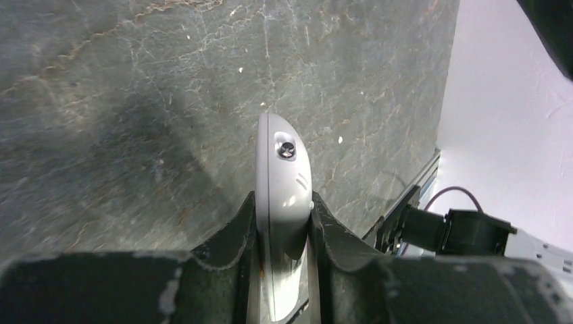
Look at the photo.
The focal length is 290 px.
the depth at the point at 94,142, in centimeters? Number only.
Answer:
10.7
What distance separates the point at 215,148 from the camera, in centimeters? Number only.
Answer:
15.3
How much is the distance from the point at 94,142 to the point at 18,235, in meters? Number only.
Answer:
0.038
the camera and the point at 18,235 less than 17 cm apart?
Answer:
yes
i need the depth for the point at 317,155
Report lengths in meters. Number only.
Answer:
0.240
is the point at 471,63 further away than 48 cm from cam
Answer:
yes
